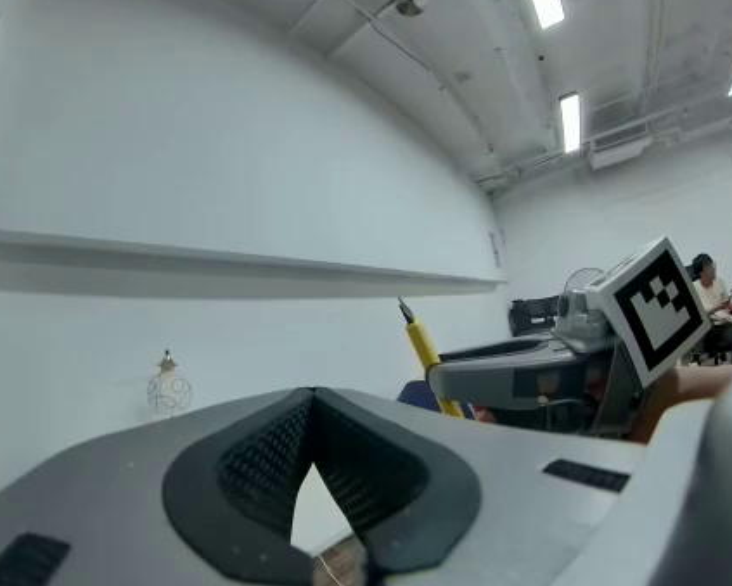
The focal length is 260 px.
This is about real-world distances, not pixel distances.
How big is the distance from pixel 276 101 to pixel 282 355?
3.853 feet

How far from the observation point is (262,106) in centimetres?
91.8

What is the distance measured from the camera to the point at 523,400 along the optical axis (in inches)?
6.13

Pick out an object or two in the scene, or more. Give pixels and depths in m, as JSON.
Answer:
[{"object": "knife", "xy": [419, 337], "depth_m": 0.213}]

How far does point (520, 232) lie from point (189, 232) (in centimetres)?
422.2

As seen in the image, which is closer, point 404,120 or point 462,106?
point 404,120

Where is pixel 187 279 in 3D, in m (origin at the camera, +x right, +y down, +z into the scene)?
(-0.611, -0.038, 0.768)

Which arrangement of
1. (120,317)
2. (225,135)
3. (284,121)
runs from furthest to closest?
1. (284,121)
2. (225,135)
3. (120,317)

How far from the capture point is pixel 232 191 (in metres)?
0.778

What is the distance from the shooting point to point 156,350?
66.6cm

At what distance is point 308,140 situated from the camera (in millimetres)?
1108

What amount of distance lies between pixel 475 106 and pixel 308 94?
198.6 centimetres

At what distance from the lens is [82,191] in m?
0.408

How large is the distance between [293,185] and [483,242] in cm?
262.7

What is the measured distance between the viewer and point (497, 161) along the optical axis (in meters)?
3.010

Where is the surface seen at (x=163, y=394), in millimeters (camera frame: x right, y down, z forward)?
(-498, 279, 525)

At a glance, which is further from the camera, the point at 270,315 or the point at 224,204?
the point at 270,315

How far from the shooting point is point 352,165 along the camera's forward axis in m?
1.336
